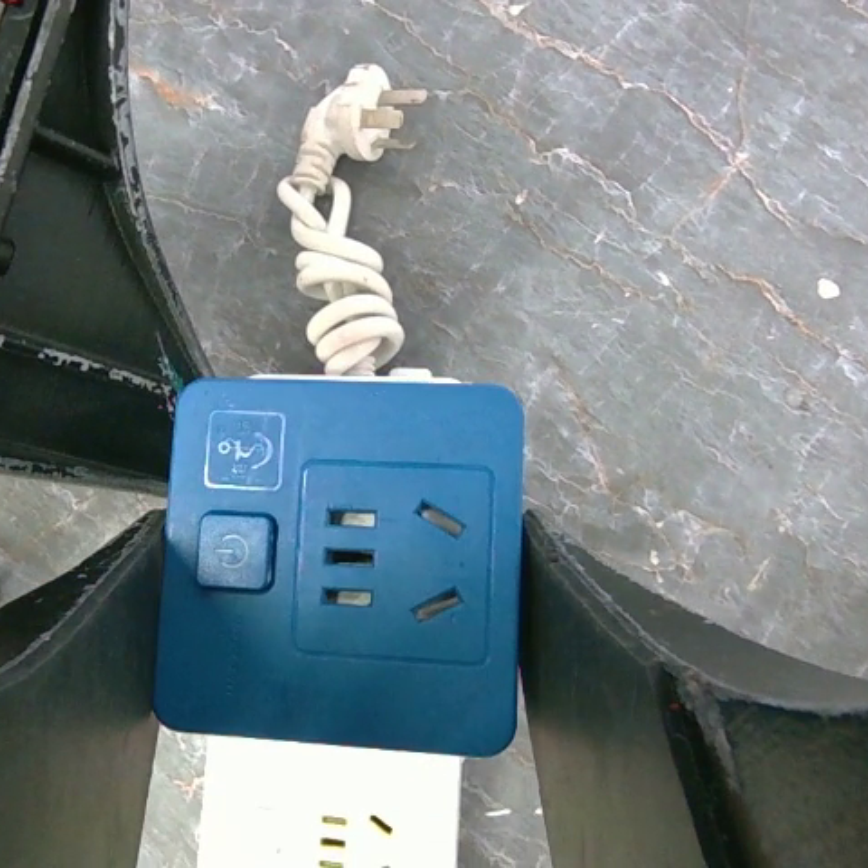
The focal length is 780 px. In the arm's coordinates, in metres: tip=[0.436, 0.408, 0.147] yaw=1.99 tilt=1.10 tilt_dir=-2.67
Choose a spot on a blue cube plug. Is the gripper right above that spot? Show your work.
Blue cube plug: at (342, 525)
Where the gripper would land: (344, 524)
Error right in the picture ≈ 0.002 m
Error up in the picture ≈ -0.002 m
Picture right, in the arm's axes = (cos(yaw), sin(yaw)) = (cos(1.99), sin(1.99)) = (-0.407, 0.913)
Picture up, in the arm's axes = (-sin(yaw), cos(yaw)) = (-0.913, -0.407)
Move = error right · picture right + error up · picture up = 0.002 · (-0.407, 0.913) + (-0.002) · (-0.913, -0.407) = (0.001, 0.003) m
New position = tip + move = (0.436, 0.408) + (0.001, 0.003) = (0.437, 0.411) m
Distance to move = √(0.001² + 0.003²) = 0.003 m
Lined up (within 0.02 m)? 0.003 < 0.02, so yes
